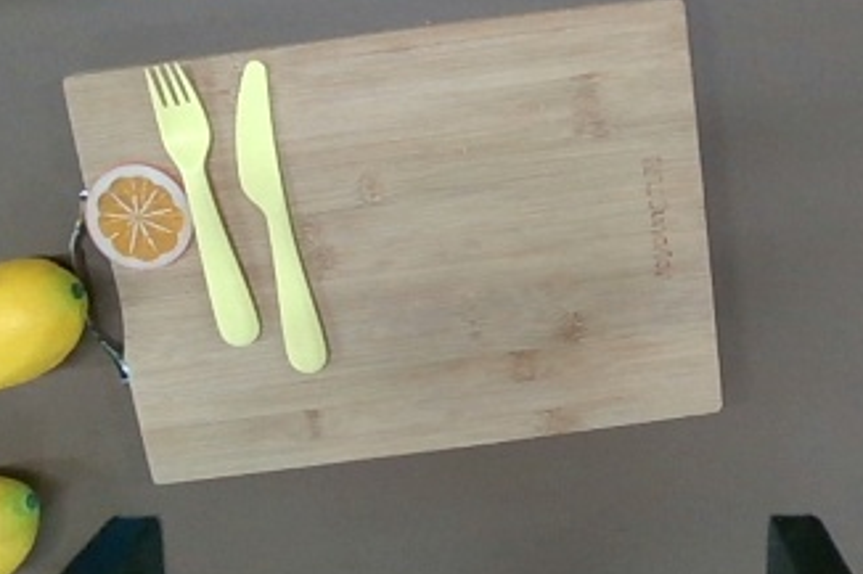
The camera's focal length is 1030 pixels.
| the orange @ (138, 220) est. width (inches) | 2.2 |
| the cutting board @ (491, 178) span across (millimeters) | 323 |
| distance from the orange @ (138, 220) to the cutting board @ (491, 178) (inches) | 7.5 |
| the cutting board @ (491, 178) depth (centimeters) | 55.4 |
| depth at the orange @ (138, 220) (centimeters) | 54.8 |
